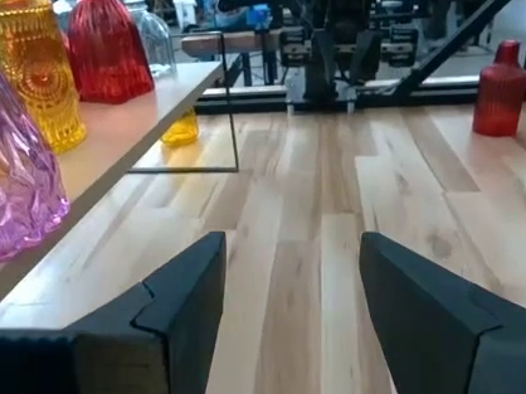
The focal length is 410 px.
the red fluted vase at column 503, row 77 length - 5.0 inches.
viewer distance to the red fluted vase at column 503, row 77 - 21.6 inches.
